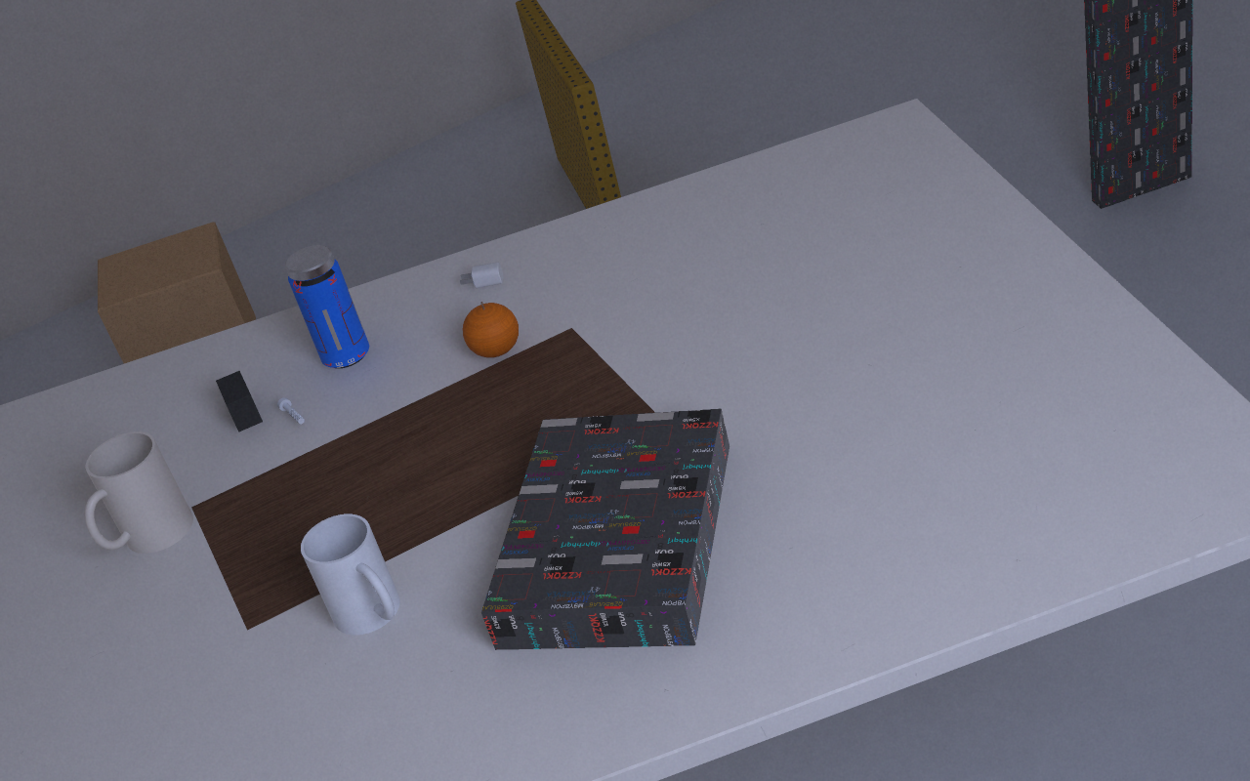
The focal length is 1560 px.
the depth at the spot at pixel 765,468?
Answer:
1.62 meters.
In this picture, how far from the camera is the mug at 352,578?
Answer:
1.50 meters.
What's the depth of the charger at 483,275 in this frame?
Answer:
2.00 meters.
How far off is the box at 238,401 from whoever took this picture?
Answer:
1.85 meters.
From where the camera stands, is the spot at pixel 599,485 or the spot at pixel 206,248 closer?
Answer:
The spot at pixel 599,485.
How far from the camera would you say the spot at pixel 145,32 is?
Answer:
3.83 meters.
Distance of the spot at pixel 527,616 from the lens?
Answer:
1.45 meters.
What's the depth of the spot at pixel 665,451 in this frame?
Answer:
1.59 meters.
